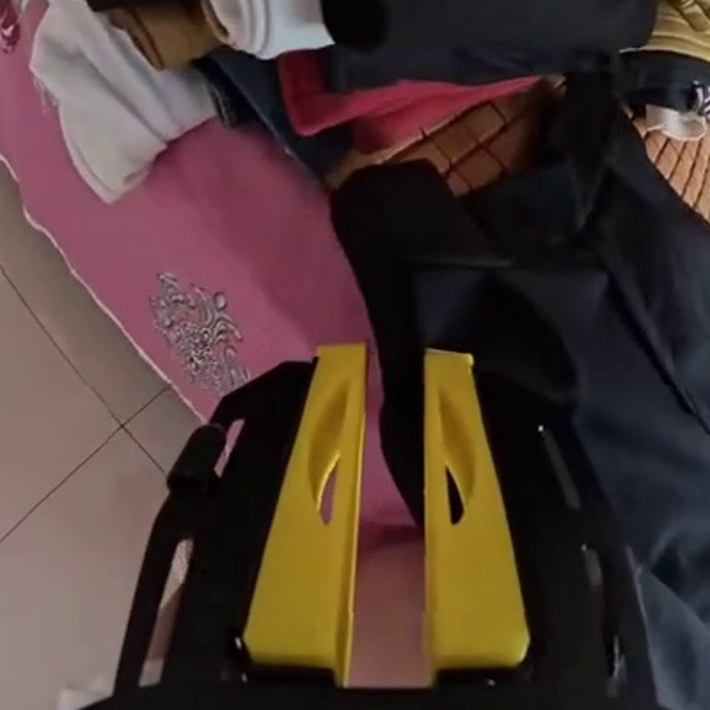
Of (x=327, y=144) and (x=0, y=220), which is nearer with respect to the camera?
(x=327, y=144)

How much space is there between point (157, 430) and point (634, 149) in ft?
2.370

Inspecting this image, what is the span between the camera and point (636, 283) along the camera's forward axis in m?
0.325

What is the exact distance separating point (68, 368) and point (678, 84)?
2.855 feet

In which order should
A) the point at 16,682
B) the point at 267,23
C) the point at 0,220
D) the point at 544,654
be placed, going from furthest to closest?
the point at 0,220 → the point at 16,682 → the point at 267,23 → the point at 544,654

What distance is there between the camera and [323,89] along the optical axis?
184mm

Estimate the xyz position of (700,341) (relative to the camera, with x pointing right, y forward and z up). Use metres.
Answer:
(0.285, 0.353, 0.010)

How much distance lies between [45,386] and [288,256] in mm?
594

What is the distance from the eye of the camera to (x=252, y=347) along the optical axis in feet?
1.072

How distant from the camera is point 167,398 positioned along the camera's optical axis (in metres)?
0.758

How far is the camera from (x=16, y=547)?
593 millimetres

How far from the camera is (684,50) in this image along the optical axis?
353mm

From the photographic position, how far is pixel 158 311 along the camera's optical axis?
16.22 inches

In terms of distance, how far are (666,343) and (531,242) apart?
0.477 feet

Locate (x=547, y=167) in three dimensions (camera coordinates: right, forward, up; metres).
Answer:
(0.128, 0.306, 0.126)

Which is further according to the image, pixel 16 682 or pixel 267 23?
pixel 16 682

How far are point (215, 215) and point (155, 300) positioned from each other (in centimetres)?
16.6

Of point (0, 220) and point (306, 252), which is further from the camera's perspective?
point (0, 220)

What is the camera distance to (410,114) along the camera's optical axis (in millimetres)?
236

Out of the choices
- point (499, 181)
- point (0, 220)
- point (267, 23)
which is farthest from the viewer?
point (0, 220)

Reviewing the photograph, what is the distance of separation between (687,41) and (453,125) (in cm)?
27.7

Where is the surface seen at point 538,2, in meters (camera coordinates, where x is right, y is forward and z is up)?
(0.069, 0.157, 0.137)

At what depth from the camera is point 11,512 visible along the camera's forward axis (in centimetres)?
60.3
